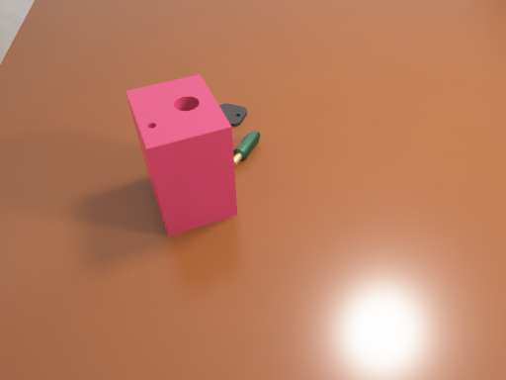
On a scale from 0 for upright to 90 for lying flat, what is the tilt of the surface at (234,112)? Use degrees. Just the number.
89
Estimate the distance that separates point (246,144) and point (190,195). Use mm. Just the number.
85
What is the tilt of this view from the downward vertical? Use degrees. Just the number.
44
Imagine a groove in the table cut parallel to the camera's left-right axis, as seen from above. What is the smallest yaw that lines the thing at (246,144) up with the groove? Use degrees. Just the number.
63
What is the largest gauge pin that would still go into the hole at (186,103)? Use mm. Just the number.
16
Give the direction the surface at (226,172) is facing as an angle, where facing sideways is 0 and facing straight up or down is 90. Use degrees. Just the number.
0
